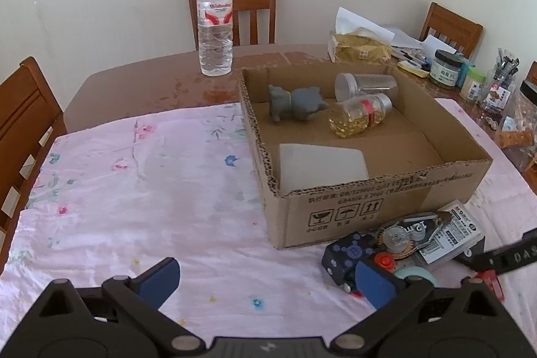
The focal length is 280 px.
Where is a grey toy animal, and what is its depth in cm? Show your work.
Pixel: (297, 104)
Edge pixels: (270, 103), (324, 101)
Size in the image = sqrt((324 - 270)**2 + (103 - 101)**2) = 54 px
Physical size ~ 6.9 cm
Distance from the camera = focal length * physical size / size in the image = 280 * 6.9 / 54 = 35.8 cm
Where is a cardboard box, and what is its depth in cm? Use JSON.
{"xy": [411, 161], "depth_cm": 31.4}
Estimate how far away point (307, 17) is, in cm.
115.8
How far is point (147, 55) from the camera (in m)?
1.103
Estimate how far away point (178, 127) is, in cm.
37.1
